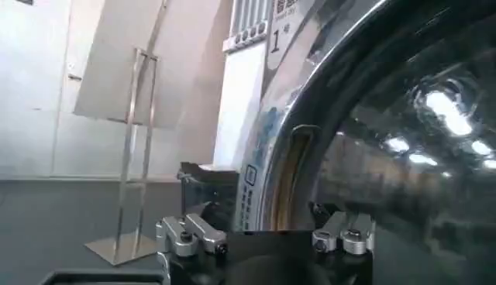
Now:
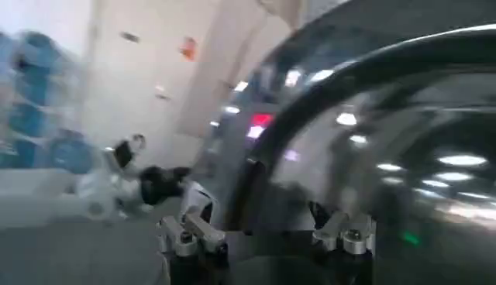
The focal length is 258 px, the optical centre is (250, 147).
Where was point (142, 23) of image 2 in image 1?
out of view
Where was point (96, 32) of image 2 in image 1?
out of view
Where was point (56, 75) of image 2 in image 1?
out of view
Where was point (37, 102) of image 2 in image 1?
out of view
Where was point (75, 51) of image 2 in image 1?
out of view
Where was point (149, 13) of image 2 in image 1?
out of view
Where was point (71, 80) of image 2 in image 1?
out of view
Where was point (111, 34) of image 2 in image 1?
out of view
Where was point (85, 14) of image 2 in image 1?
out of view
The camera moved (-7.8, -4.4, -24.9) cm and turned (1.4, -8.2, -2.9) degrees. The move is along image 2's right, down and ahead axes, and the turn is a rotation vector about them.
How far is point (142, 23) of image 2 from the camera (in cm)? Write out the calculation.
Match in image 1: out of view, so can't triangulate
Depth by eye ≈ 143.3 cm
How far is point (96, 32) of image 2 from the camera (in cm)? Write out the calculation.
Match in image 1: out of view, so can't triangulate
Depth by eye ≈ 137.3 cm
